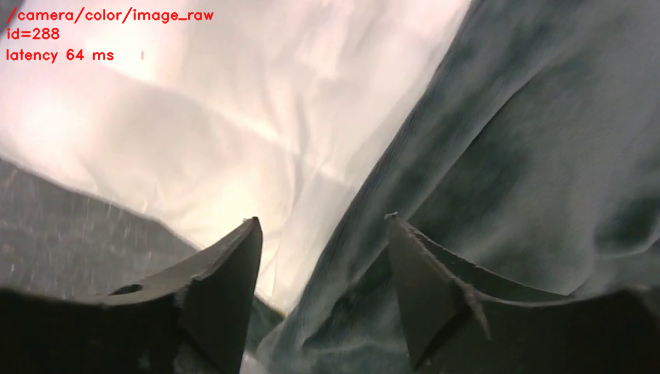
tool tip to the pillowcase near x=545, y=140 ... 0.15 meters
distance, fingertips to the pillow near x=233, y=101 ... 0.16 meters
